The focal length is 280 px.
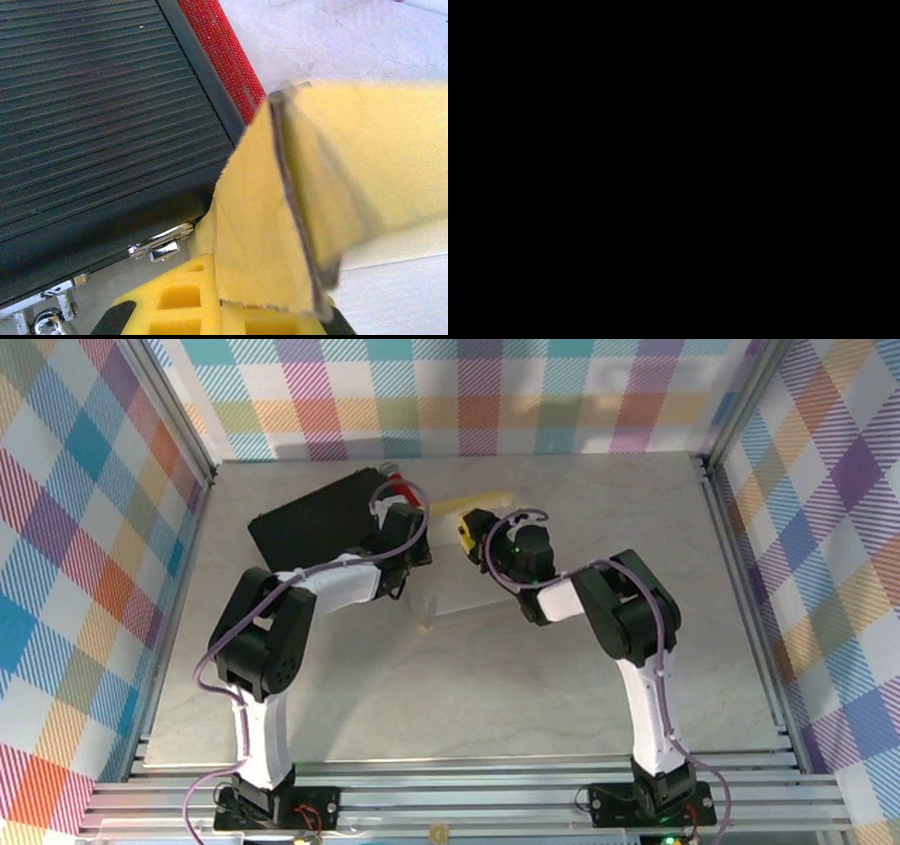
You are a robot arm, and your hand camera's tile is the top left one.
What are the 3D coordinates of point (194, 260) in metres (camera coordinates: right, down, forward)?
(-0.008, 0.029, 0.086)

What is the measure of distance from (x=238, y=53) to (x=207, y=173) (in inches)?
3.84

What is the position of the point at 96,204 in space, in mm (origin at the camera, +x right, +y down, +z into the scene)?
(-41, 12, 92)

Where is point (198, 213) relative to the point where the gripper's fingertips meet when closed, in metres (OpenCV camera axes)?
(-0.009, -0.018, 0.015)

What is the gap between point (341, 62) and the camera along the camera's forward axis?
240mm

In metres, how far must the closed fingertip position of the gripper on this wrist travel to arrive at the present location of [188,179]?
0.035

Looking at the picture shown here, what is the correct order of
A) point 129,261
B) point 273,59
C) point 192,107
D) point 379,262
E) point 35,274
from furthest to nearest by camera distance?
point 273,59 > point 379,262 > point 129,261 > point 192,107 > point 35,274

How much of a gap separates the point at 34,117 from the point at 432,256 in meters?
0.244

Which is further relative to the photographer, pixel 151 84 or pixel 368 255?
pixel 368 255

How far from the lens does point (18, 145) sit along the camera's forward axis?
9.4 centimetres

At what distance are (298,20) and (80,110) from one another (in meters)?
0.224

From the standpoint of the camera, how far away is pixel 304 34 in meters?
0.244

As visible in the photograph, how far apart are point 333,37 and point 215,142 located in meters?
0.209

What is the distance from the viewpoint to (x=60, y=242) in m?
0.087

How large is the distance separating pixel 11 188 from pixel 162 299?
0.207 feet

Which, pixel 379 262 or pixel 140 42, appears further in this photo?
pixel 379 262

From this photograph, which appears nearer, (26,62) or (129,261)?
(26,62)

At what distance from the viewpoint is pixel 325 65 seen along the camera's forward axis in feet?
0.769

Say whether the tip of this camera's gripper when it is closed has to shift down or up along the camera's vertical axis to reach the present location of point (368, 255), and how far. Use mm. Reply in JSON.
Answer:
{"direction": "down", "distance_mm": 21}

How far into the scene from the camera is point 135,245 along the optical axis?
102 mm

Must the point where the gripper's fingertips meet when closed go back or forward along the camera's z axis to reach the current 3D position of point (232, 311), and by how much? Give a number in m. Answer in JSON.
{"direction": "back", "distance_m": 0.033}

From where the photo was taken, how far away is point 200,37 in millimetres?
165

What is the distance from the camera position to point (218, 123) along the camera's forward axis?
0.113 m

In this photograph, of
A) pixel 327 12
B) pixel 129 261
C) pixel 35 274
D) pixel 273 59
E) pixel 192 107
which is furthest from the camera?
pixel 327 12

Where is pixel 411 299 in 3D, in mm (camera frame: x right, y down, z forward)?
(121, 83, 172)

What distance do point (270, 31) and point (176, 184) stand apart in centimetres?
19.4

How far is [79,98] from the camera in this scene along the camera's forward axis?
0.343 ft
